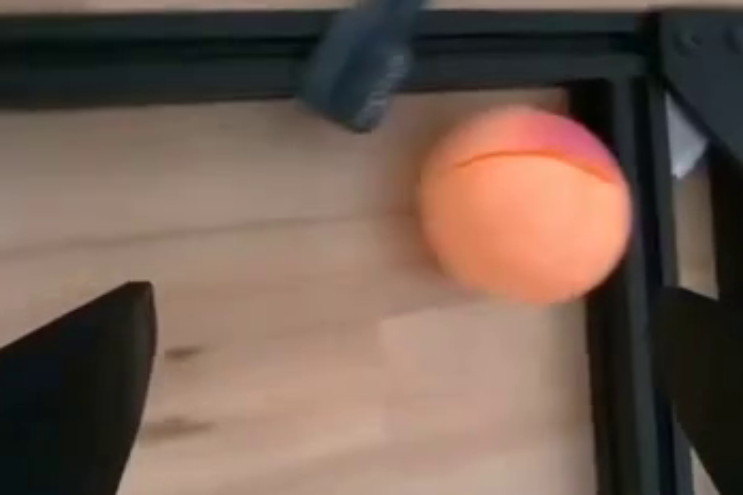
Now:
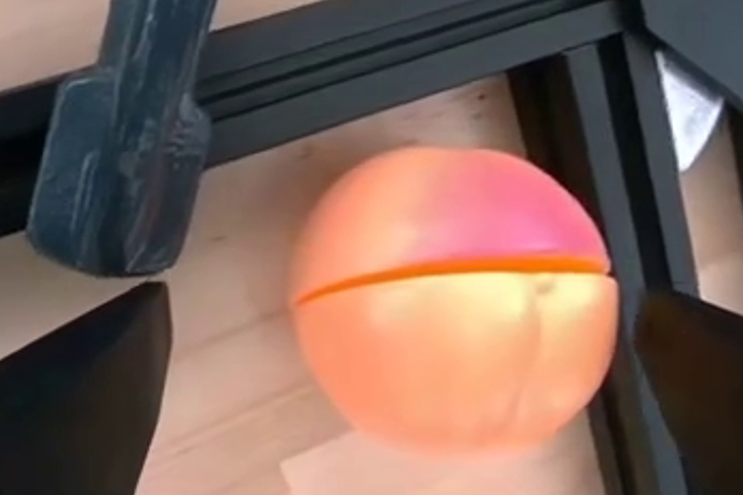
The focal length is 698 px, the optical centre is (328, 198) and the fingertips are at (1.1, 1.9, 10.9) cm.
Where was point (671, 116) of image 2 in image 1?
[671, 137]
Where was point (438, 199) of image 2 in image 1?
[530, 129]
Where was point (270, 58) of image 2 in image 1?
[446, 33]
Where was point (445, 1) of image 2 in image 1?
[545, 28]
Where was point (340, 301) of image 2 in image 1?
[469, 170]
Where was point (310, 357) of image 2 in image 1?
[433, 217]
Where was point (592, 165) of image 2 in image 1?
[618, 155]
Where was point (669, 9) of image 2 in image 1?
[678, 67]
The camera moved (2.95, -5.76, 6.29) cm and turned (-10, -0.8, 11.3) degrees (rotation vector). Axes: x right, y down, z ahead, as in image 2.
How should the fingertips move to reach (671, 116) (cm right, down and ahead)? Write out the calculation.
Match in image 1: (671, 137)
Lens distortion: small
Without the rotation = (671, 137) rotated by (10, 0.8, -11.3) degrees = (665, -60)
Disparity in y = -60 − 116 = -176 px
Pixels from centre = -60 − 198 = -258 px
Depth = (focal length × move down − pixels from centre × move ahead) / disparity = (698 × (-5.76) − (-258) × 6.29) / (-176) = (-4020.48 − (-1622.82)) / (-176) = -2397.66 / (-176) = 13.6 cm
Right of the camera = (x − centre x) × depth / focal length = (671 − 328) × 13.6 / 698 = 6.7 cm
Down from the camera = (y − centre y) × depth / focal length = (116 − 198) × 13.6 / 698 = -1.6 cm
Offset = (right, down, depth) − fingertips = (6.7, -1.6, 13.6) − (1.1, 1.9, 10.9) = (5.6, -3.5, 2.7) cm
Would the fingertips close on that exact spot? no
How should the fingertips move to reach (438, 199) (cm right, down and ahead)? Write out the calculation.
Match in image 1: (530, 129)
Lens distortion: small
Without the rotation = (530, 129) rotated by (10, 0.8, -11.3) degrees = (518, -39)
Disparity in y = -39 − 199 = -238 px
Pixels from centre = -39 − 198 = -237 px
Depth = (focal length × move down − pixels from centre × move ahead) / disparity = (698 × (-5.76) − (-237) × 6.29) / (-238) = (-4020.48 − (-1490.73)) / (-238) = -2529.75 / (-238) = 10.6 cm
Right of the camera = (x − centre x) × depth / focal length = (438 − 328) × 10.6 / 698 = 1.7 cm
Down from the camera = (y − centre y) × depth / focal length = (199 − 198) × 10.6 / 698 = 0.0 cm
Offset = (right, down, depth) − fingertips = (1.7, 0.0, 10.6) − (1.1, 1.9, 10.9) = (0.6, -1.9, -0.3) cm
Would the fingertips close on that exact spot? no
